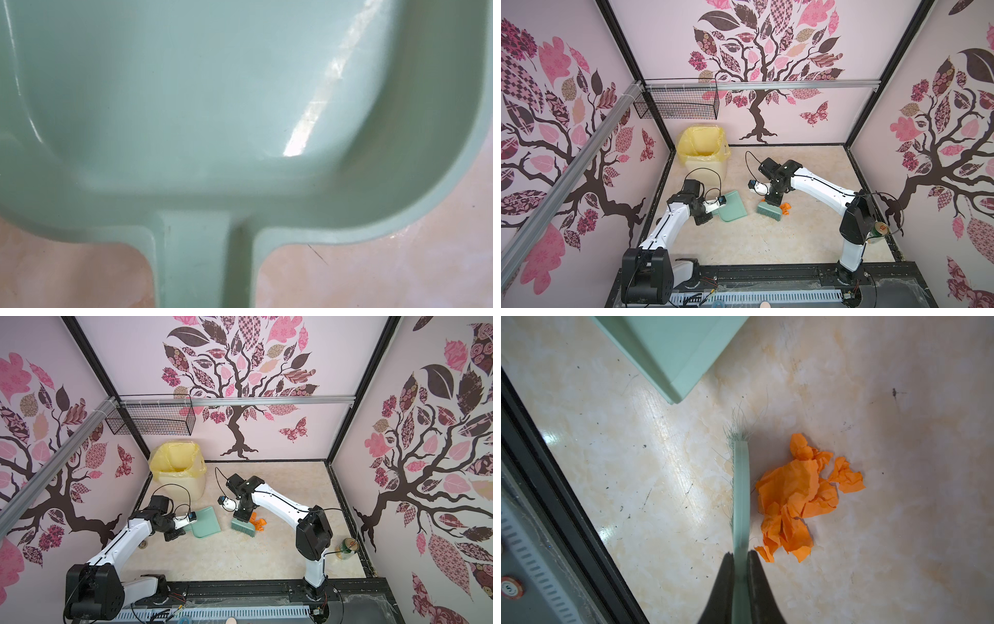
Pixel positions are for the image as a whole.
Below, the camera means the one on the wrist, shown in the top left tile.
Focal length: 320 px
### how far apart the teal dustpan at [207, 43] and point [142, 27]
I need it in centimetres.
2.1 cm

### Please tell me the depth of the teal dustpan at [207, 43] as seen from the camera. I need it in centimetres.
10.1 cm

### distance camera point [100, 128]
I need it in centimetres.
10.1 cm

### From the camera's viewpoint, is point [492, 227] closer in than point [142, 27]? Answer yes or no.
No

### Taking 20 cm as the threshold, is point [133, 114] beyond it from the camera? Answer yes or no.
No

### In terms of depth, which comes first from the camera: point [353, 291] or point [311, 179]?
Point [311, 179]

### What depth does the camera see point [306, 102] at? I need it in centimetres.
10.5 cm

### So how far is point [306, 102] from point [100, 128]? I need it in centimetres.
6.6 cm

